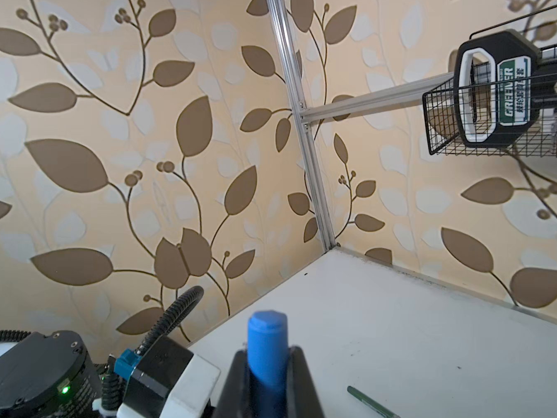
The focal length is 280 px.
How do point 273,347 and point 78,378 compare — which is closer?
point 273,347

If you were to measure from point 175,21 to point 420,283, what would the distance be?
0.834 m

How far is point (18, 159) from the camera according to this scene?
1.725 ft

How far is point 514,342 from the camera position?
1.618ft

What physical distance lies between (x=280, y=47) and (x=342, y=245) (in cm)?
61.9

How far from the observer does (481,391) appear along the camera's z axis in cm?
43.8

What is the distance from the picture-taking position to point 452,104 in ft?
1.284

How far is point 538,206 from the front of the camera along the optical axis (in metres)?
0.493

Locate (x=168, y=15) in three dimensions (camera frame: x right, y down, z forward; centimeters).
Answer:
(-26.3, -43.1, 64.8)

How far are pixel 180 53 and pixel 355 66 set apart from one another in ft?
1.403

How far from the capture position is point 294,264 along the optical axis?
952 mm

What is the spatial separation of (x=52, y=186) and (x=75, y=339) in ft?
1.641

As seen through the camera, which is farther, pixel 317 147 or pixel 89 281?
pixel 317 147

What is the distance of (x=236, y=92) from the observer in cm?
76.6

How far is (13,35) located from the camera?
50.1 centimetres

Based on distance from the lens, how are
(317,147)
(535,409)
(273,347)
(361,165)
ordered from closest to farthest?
(273,347) < (535,409) < (361,165) < (317,147)

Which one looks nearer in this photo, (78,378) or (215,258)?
(78,378)

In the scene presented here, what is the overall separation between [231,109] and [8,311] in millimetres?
659

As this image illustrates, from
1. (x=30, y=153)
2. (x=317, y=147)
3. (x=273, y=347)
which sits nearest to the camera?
(x=273, y=347)

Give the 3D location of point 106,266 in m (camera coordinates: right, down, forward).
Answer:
(-0.405, 0.125, 0.634)

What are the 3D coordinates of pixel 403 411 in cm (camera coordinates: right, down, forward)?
(19.1, 29.0, 43.7)

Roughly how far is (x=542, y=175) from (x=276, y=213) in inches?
23.76

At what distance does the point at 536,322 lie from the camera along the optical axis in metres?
0.516
